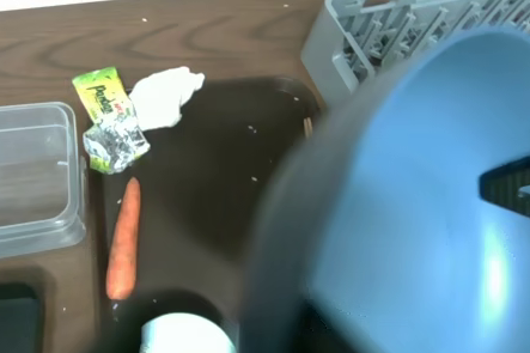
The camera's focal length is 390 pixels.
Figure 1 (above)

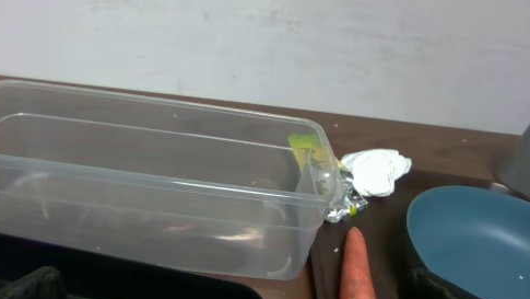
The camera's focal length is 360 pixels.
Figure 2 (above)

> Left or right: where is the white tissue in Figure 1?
left
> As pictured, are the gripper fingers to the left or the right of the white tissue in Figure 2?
left
